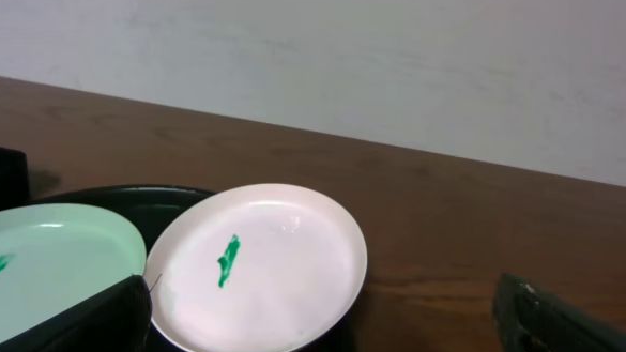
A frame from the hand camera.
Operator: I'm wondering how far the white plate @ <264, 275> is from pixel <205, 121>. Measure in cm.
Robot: 38.4 cm.
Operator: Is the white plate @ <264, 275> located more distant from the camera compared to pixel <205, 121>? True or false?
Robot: False.
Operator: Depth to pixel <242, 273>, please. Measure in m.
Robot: 0.298 m.
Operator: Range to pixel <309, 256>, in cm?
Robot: 31.2 cm.
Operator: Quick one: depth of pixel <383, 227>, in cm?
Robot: 40.8 cm.
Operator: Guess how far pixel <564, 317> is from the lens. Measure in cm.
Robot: 6.9 cm.
